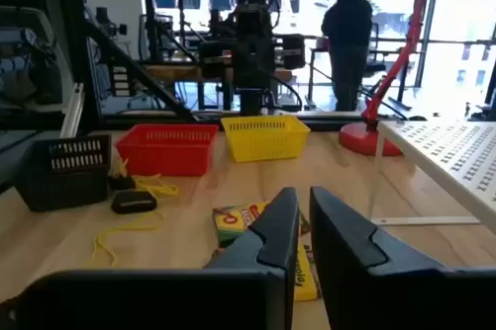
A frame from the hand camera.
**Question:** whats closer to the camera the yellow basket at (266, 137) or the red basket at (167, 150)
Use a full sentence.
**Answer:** Between the red basket at (167, 150) and the yellow basket at (266, 137), the nearer to the camera turns out to be the red basket.

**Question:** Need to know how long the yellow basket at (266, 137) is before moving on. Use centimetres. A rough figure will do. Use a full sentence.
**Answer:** Measured end to end, the yellow basket at (266, 137) is approximately 14 cm.

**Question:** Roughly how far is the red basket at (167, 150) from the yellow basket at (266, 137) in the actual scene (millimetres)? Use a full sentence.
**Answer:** The estimated distance from the yellow basket at (266, 137) to the red basket at (167, 150) is 174 mm.

